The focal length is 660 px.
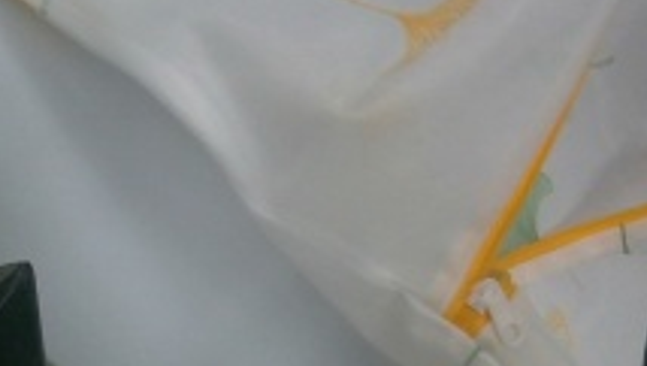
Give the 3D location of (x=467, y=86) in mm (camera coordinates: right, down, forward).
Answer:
(62, -42, 299)

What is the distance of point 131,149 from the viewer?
0.789ft

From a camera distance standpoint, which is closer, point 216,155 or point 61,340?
point 61,340

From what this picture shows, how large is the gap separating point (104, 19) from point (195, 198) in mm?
79

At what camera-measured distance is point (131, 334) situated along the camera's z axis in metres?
0.22

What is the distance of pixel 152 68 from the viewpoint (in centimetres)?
25.6

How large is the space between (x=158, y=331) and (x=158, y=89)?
93mm

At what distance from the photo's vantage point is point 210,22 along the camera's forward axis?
273 millimetres

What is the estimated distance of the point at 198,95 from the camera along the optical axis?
258mm

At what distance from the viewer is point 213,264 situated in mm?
236

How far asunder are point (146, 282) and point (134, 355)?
0.03 metres

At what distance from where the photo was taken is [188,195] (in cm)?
24.2

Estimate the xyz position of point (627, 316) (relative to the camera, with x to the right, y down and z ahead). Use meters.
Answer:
(0.135, 0.060, 0.298)

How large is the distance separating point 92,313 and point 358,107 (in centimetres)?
13.7

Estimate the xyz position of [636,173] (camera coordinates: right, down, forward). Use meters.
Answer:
(0.150, -0.004, 0.328)

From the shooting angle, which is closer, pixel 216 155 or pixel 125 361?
pixel 125 361

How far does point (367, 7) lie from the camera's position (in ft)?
1.01

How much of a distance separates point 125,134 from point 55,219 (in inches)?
1.62

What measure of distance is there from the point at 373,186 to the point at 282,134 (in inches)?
1.64

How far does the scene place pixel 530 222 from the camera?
29.5 cm
